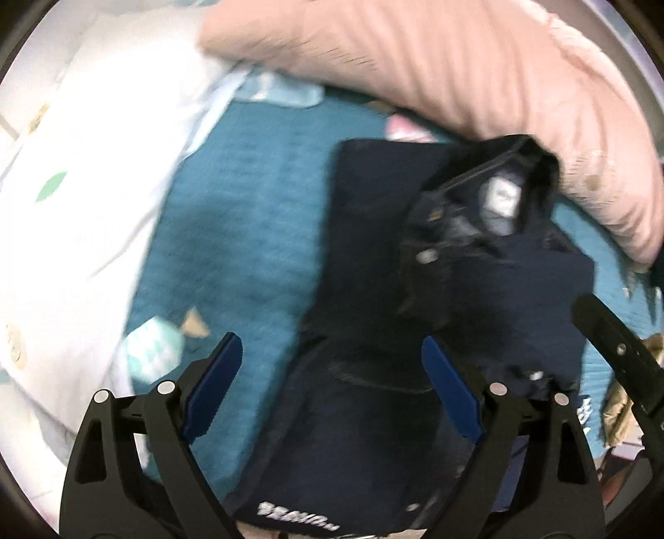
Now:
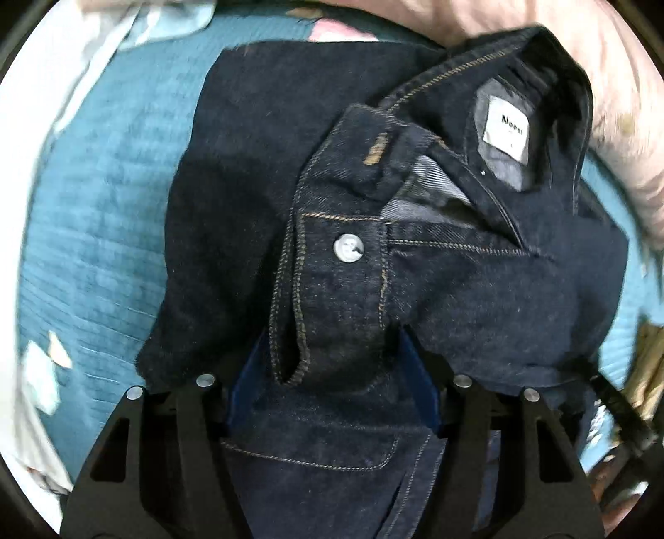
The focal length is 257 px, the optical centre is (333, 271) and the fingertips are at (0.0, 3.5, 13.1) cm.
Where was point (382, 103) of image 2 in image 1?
[437, 190]
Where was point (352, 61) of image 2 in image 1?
[418, 155]
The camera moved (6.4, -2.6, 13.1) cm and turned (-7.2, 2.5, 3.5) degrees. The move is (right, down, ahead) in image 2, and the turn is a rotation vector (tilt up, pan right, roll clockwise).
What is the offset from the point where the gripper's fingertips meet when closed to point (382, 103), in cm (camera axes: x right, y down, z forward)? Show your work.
In image 1: (437, 190)
Lens distortion: too large to triangulate
Depth by eye ≈ 13.6 cm
Right of the camera ≈ 3.1 cm
Down from the camera ≈ -10.7 cm
From the fingertips = (right, down, depth) - fingertips = (3.1, -10.7, 13.6) - (0.0, 3.5, 13.1) = (3.1, -14.2, 0.5) cm
Between the fingers? no
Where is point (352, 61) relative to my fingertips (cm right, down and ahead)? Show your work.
In image 1: (418, 155)
Lens distortion: too large to triangulate
Depth by eye ≈ 14.2 cm
Right of the camera ≈ 1.4 cm
Down from the camera ≈ -15.5 cm
From the fingertips = (right, down, depth) - fingertips = (1.4, -15.5, 14.2) - (0.0, 3.5, 13.1) = (1.4, -19.0, 1.1) cm
Between the fingers? no
